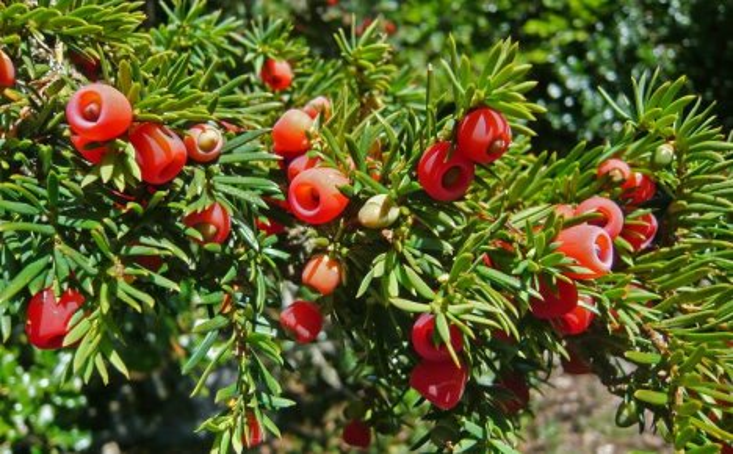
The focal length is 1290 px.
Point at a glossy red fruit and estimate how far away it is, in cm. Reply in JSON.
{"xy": [99, 113], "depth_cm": 21.3}
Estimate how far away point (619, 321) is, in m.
0.238
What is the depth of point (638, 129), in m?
0.253
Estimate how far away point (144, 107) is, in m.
0.219
